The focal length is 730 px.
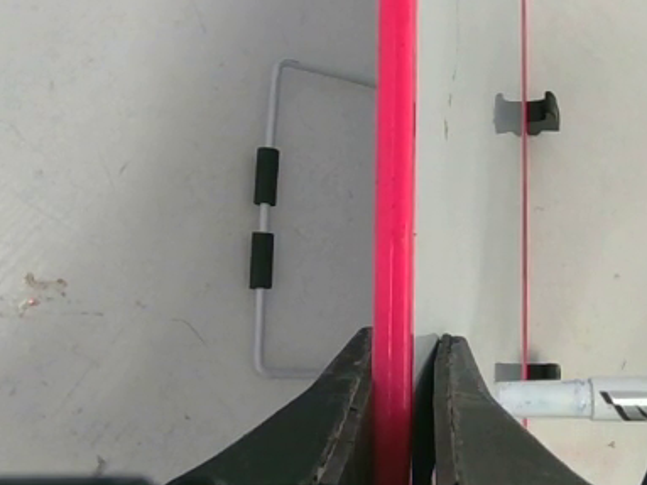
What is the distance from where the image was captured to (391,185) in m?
0.12

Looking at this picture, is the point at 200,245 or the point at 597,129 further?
the point at 597,129

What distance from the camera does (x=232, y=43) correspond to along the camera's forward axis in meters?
0.36

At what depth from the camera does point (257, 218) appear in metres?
0.36

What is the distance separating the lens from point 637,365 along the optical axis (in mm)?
452

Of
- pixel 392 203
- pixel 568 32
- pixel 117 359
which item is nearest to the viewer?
pixel 392 203

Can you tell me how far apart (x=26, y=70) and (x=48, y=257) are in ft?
0.25

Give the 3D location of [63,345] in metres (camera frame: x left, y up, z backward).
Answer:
(0.104, -0.042, -0.315)

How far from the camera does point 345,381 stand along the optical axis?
0.11 meters

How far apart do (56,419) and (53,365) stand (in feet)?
0.07

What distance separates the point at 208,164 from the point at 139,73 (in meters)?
0.05

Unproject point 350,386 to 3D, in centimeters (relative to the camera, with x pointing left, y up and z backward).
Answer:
(-0.4, -2.1, -10.9)

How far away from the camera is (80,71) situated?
1.084 feet

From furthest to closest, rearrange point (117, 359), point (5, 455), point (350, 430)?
1. point (117, 359)
2. point (5, 455)
3. point (350, 430)

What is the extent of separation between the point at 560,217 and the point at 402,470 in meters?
0.36

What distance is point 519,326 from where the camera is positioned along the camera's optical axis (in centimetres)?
41.7

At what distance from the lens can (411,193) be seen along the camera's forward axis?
11.5 cm

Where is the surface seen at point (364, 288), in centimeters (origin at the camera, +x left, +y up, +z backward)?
(-2.2, -2.3, -37.5)

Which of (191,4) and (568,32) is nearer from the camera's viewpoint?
(191,4)

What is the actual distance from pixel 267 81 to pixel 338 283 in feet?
0.34

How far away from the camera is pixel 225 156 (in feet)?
1.16

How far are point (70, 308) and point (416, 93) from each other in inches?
9.31

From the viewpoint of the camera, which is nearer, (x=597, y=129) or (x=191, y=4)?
(x=191, y=4)
